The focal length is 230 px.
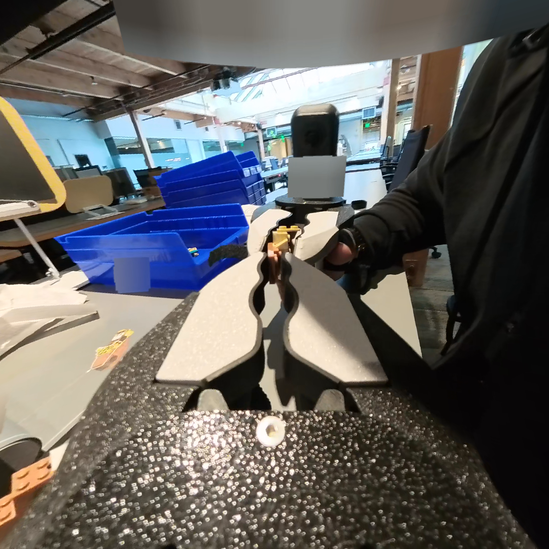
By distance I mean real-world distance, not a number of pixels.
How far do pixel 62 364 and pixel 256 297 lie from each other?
29.5cm

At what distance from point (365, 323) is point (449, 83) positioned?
170.9 cm

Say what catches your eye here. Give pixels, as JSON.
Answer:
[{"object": "blue bin", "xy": [154, 252]}]

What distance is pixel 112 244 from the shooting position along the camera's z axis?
1.247 feet

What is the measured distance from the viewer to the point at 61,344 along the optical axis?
0.30 metres

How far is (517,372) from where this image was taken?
141mm

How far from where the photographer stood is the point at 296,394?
194mm

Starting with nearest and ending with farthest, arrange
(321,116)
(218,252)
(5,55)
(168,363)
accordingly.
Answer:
(168,363) → (218,252) → (321,116) → (5,55)

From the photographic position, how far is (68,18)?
349.2 cm

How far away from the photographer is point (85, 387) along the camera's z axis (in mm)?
225

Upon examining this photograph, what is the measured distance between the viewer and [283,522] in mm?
38

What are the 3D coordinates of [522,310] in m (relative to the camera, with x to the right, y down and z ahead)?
(0.156, 0.023, 0.145)

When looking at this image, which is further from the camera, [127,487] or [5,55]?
[5,55]

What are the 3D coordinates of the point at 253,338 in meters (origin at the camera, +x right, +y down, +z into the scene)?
(-0.007, 0.021, 0.075)

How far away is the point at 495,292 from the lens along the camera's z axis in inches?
6.69

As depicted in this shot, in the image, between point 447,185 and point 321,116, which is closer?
point 321,116

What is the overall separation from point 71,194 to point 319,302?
2146 millimetres

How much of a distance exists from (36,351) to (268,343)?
299mm
